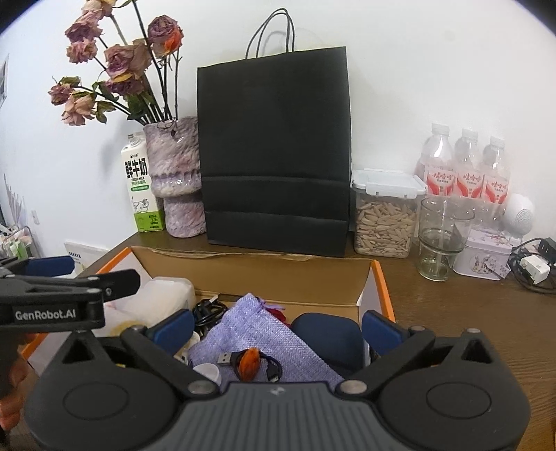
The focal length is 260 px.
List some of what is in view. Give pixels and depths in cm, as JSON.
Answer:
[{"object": "open cardboard box", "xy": [250, 264], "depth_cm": 30.5}, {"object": "lilac fabric pouch", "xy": [257, 333], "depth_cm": 22.0}, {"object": "brown desk", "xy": [452, 305], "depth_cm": 29.0}]

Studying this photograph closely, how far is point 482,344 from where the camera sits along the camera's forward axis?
0.214 feet

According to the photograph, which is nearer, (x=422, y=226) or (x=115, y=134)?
(x=422, y=226)

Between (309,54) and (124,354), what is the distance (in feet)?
1.280

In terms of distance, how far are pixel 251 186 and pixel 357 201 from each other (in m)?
0.172

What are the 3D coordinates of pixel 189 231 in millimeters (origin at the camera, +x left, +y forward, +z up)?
(184, 509, 40)

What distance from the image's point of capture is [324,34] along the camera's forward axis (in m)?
0.342

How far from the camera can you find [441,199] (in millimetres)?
351

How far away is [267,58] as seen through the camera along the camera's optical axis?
0.311 meters

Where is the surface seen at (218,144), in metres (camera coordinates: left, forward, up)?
(0.101, 0.397, 0.178)

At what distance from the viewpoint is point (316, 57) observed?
0.927 feet

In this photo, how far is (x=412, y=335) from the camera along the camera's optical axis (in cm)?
7.9

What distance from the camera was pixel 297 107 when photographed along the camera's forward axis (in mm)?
332

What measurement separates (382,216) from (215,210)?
286 mm

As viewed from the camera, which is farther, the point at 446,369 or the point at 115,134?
the point at 115,134

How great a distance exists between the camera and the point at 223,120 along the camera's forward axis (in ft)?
1.234

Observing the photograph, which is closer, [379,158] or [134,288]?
[134,288]

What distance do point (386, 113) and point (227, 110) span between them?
27.8 centimetres
